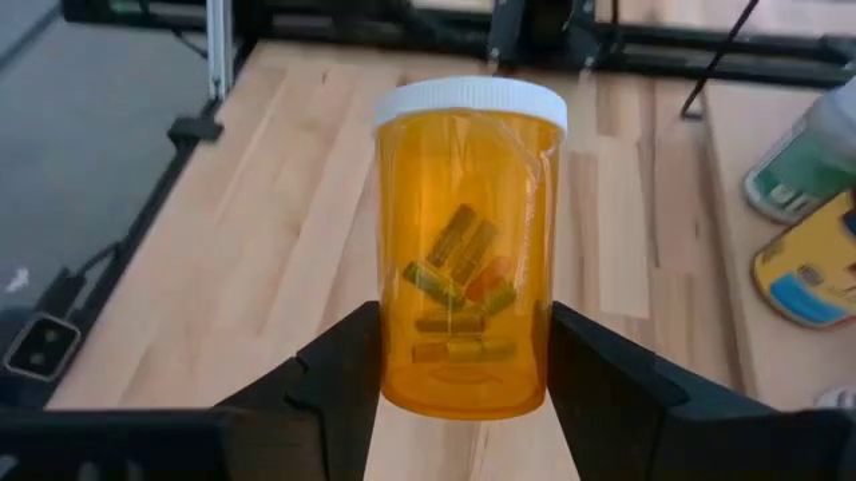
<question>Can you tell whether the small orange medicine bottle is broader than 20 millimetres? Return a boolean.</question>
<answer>True</answer>
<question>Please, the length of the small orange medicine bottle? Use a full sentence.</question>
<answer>The longest measurement of the small orange medicine bottle is around 67 millimetres.</answer>
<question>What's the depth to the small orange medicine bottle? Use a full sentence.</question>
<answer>In this image, the depth of the small orange medicine bottle is roughly 85 millimetres.</answer>
